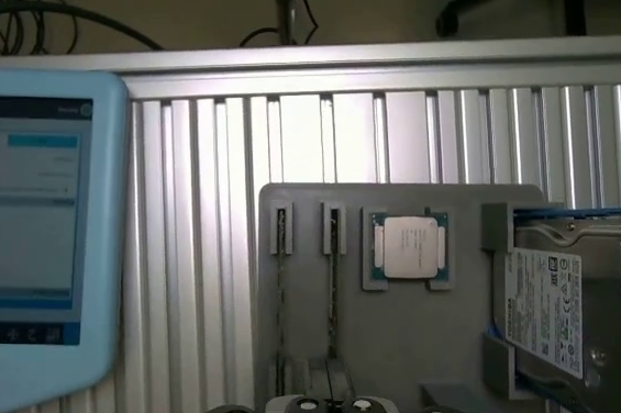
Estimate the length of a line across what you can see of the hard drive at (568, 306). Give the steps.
Physical span ≈ 10.6 cm
Endpoints: (568, 211), (568, 409)
Span in the image = 409 - 211 = 198 px
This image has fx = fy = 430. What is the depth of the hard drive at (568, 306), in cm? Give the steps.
Distance = focal length * physical span / span in the image = 430 * 10.6 / 198 = 23.0 cm
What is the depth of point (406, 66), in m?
0.33
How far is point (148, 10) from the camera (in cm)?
121.2
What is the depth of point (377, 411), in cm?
10.6
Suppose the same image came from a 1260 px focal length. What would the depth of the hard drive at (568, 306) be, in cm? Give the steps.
Distance = focal length * physical span / span in the image = 1260 * 10.6 / 198 = 67.5 cm
